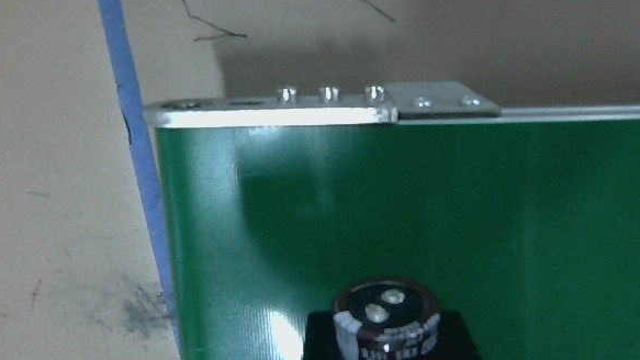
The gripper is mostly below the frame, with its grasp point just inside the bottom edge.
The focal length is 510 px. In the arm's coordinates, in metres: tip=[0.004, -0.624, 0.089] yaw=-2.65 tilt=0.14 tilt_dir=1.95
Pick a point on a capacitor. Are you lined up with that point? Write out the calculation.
Capacitor: at (386, 346)
Spot straight below the gripper: (382, 343)
Gap right in the image: about 0.000 m
Gap up in the image: about 0.016 m
Image right, in the arm's axes = (cos(yaw), sin(yaw)) = (cos(-2.65), sin(-2.65)) = (-0.882, -0.472)
Image up, in the arm's axes = (-sin(yaw), cos(yaw)) = (0.472, -0.882)
Move = gap right * image right + gap up * image up = 0.000 * (-0.882, -0.472) + 0.016 * (0.472, -0.882) = (0.008, -0.014) m
New position = tip + move = (0.004, -0.624) + (0.008, -0.014) = (0.012, -0.638) m
Distance to move = sqrt(0.008^2 + (-0.014)^2) = 0.016 m
Lined up (within 0.02 m)? 0.016 < 0.02, so yes
